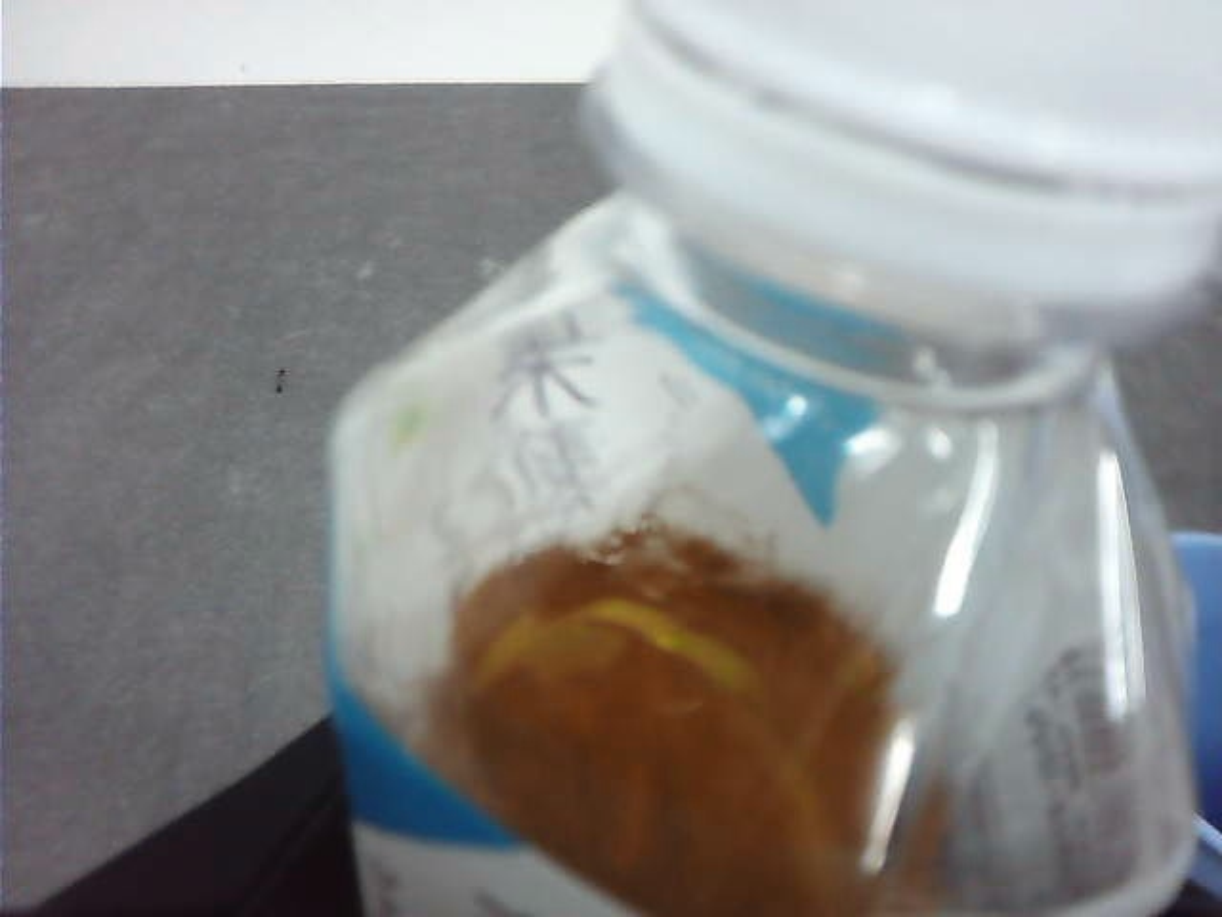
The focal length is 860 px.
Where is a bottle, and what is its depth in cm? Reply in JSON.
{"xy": [829, 562], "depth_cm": 24.6}
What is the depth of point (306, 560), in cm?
33.4
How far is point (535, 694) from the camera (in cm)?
16.3
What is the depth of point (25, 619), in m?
0.314
